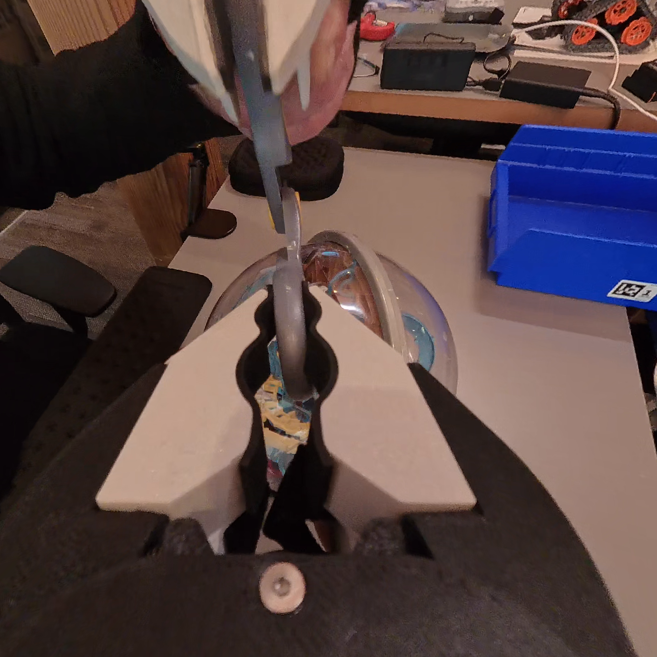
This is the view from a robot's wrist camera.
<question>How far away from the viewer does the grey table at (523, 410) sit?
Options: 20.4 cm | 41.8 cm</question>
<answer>41.8 cm</answer>
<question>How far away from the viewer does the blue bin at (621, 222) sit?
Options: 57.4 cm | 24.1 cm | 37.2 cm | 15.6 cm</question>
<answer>57.4 cm</answer>
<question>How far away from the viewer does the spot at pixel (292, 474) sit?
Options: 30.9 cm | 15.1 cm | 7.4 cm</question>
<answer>15.1 cm</answer>
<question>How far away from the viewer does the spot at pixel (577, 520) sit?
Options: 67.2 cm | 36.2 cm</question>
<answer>36.2 cm</answer>
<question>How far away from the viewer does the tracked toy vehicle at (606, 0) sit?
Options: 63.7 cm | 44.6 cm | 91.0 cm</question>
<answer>63.7 cm</answer>
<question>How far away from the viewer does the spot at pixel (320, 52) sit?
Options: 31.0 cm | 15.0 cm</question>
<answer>15.0 cm</answer>
